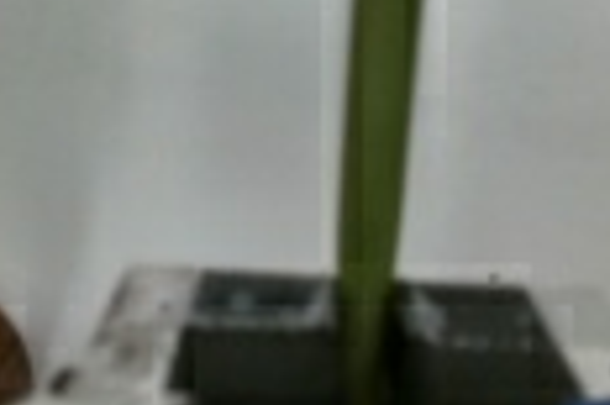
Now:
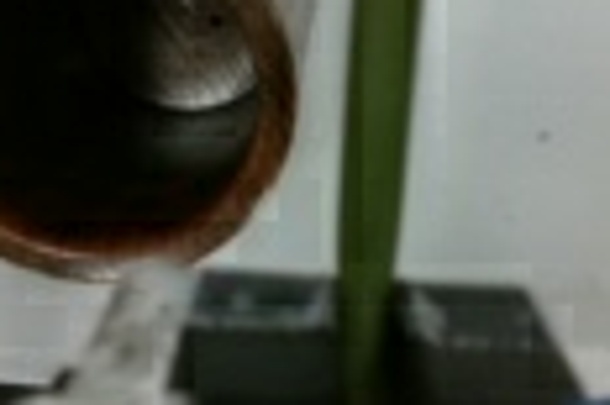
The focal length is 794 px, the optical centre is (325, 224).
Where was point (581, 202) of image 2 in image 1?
out of view
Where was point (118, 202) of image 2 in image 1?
out of view
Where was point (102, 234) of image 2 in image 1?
out of view
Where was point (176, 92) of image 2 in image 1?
out of view
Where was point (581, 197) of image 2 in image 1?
out of view
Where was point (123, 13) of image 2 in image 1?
out of view
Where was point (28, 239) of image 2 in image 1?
out of view
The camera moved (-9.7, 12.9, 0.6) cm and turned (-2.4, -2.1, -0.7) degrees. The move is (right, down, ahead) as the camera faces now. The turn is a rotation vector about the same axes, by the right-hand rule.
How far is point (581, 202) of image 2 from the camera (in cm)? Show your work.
Same point in image 1: out of view, so can't triangulate
Estimated depth ~ 33.5 cm
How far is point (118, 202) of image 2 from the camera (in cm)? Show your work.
Same point in image 1: out of view, so can't triangulate
Estimated depth ~ 20.9 cm
